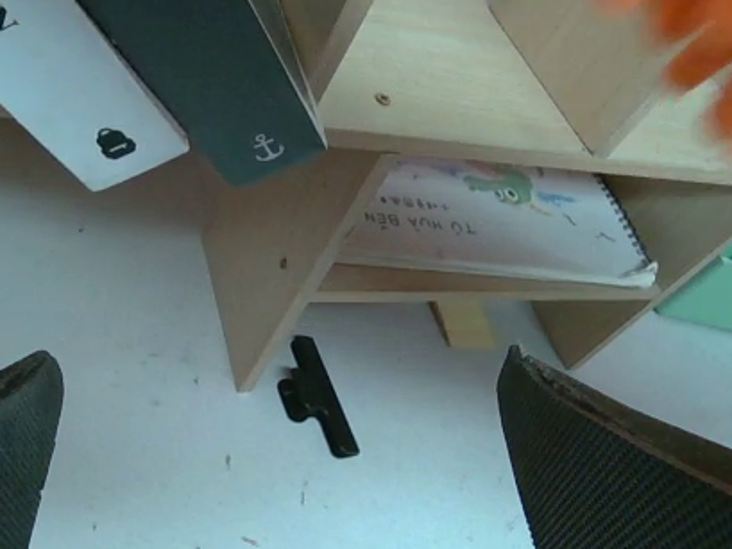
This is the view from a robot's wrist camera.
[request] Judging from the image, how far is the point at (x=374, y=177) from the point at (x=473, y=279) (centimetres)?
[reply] It comes to 16.0 centimetres.
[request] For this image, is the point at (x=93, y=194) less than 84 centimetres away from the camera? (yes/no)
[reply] yes
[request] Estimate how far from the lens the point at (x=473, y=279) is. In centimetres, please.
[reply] Approximately 49.0 centimetres.
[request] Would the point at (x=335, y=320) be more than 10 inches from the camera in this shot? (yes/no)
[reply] yes
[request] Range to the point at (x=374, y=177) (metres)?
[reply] Somewhere near 0.355 metres.
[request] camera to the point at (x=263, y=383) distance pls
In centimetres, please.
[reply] Its depth is about 51.6 centimetres.
